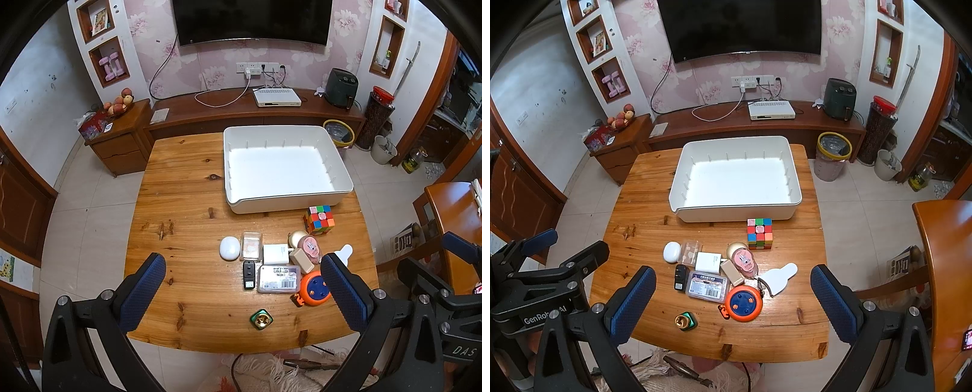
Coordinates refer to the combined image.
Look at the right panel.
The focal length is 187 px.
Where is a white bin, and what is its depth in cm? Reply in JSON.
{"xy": [737, 214], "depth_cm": 43.8}
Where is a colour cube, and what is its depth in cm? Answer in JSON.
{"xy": [760, 233], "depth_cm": 39.6}
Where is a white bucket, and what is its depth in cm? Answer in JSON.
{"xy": [887, 165], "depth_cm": 113.8}
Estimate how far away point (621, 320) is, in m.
0.066
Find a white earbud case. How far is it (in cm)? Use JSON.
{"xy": [672, 251], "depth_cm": 42.8}
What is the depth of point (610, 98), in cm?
112.3
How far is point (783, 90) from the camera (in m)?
1.230
